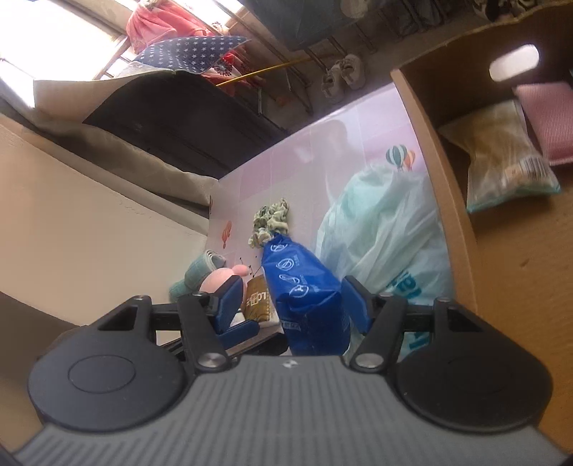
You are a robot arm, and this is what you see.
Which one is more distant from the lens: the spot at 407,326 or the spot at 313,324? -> spot at 313,324
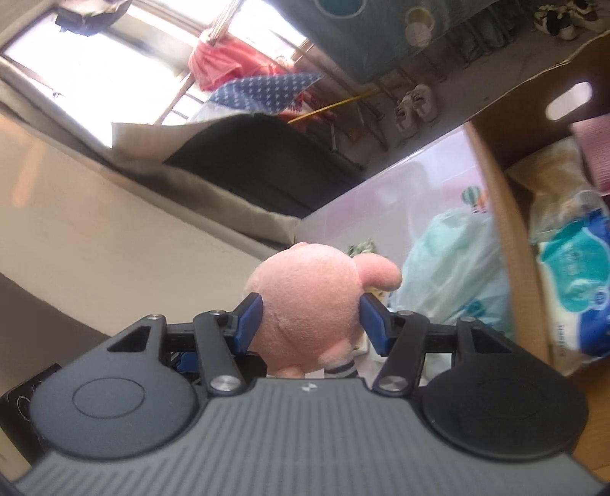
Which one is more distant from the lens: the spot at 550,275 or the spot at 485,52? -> spot at 485,52
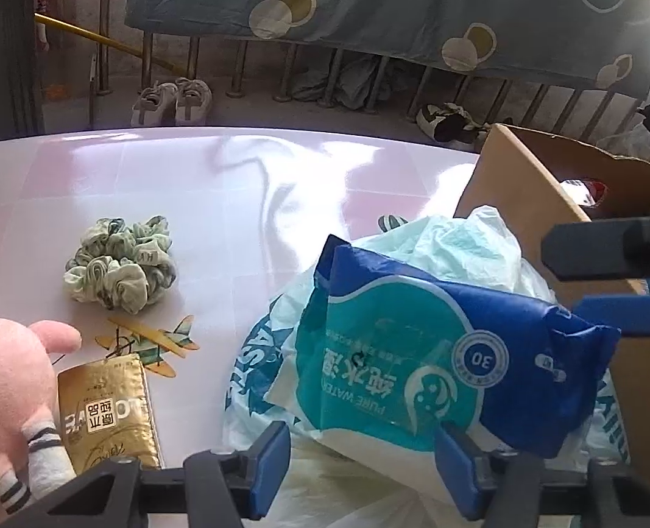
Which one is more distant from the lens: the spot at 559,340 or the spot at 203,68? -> spot at 203,68
